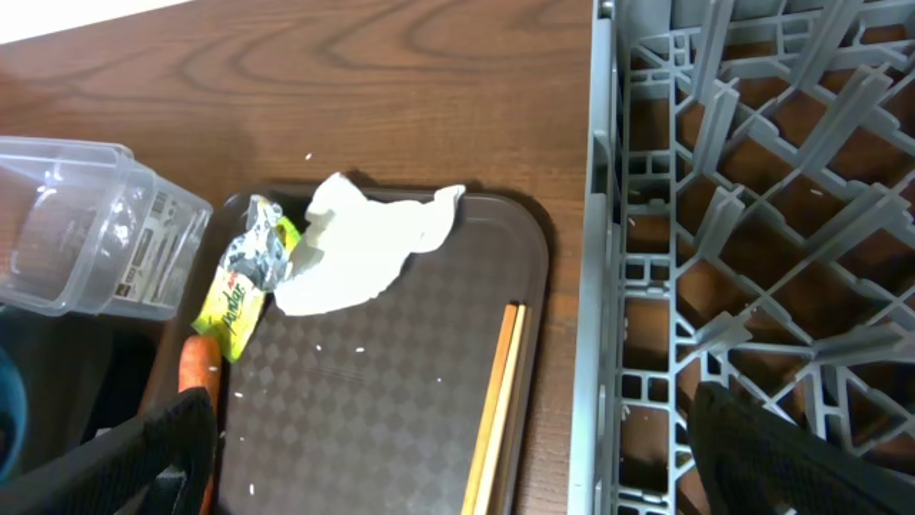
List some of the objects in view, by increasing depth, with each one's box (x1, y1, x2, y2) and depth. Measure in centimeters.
gray plastic dish rack: [568, 0, 915, 515], 22.6 cm
wooden chopstick: [473, 305, 526, 515], 27.7 cm
wooden chopstick: [462, 305, 519, 515], 29.8 cm
dark gray tray: [146, 185, 548, 515], 31.6 cm
white crumpled tissue: [273, 173, 465, 316], 34.1 cm
yellow snack wrapper: [192, 216, 302, 363], 37.1 cm
clear plastic container: [0, 137, 212, 320], 48.5 cm

